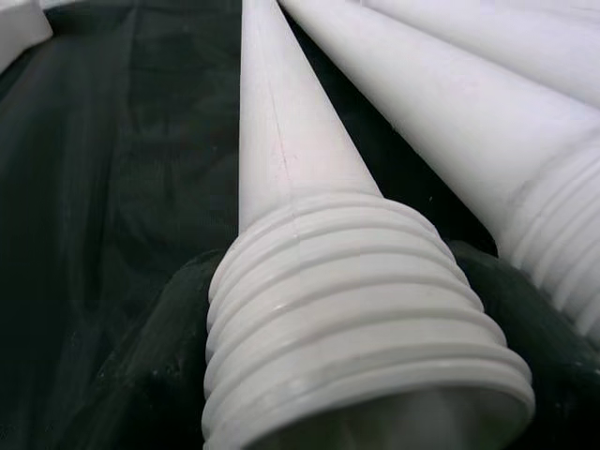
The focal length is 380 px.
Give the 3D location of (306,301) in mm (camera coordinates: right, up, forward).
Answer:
(1, -12, 54)

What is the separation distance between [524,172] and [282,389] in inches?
2.49

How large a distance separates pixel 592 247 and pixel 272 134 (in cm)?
7.5

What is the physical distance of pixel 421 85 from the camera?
12.9 centimetres

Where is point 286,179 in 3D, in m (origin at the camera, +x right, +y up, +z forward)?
(-0.003, 0.009, 0.084)

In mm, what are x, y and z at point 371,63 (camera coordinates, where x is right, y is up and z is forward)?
(32, 69, 169)

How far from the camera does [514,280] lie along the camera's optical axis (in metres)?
0.063

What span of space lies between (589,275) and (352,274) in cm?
4.1

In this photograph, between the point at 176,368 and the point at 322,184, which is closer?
the point at 176,368

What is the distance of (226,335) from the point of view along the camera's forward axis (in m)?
0.057

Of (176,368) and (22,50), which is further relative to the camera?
(22,50)

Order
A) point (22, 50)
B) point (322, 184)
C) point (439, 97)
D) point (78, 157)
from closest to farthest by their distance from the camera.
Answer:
point (322, 184), point (439, 97), point (78, 157), point (22, 50)

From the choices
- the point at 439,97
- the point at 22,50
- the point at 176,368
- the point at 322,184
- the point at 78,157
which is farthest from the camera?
the point at 22,50

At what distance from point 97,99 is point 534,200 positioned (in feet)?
0.962

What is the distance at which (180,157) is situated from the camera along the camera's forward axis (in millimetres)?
204

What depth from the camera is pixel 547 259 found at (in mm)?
68

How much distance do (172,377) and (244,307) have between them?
15mm

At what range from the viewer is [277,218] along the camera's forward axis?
6.6 cm

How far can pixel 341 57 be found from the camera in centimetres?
20.2

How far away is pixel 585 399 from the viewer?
0.053 meters

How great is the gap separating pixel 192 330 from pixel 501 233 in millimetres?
66

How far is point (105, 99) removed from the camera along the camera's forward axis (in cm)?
27.5

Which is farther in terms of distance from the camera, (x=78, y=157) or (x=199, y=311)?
(x=78, y=157)
